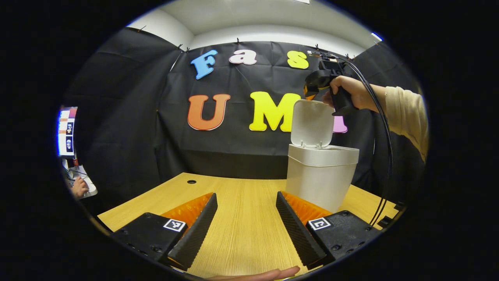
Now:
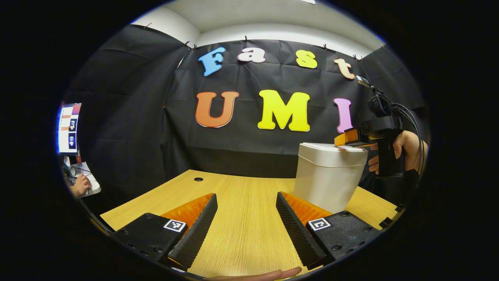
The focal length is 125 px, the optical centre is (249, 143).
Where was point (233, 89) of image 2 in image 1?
[224, 92]
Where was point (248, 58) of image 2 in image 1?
[240, 60]
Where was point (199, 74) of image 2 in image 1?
[191, 77]
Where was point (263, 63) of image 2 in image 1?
[254, 64]
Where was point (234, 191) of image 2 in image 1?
[226, 192]
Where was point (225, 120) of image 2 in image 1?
[217, 122]
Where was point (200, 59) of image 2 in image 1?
[192, 62]
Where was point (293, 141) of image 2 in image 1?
[285, 142]
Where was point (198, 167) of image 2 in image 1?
[191, 170]
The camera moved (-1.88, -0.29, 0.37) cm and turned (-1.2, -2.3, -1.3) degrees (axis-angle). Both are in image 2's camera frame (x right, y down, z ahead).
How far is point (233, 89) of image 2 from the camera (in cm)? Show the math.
In image 1: (224, 92)
Lens distortion: too large to triangulate
Estimated depth ≈ 76.8 cm
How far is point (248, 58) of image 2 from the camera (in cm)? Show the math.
In image 1: (240, 60)
Lens distortion: too large to triangulate
Estimated depth ≈ 75.6 cm
